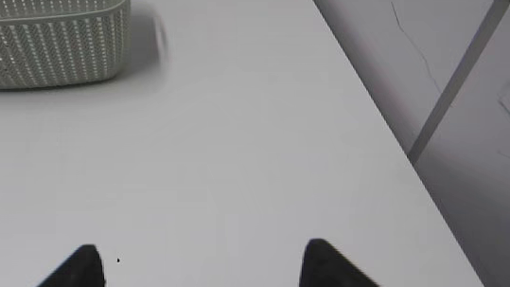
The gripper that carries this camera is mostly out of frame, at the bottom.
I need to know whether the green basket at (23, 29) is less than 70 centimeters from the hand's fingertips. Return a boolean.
true

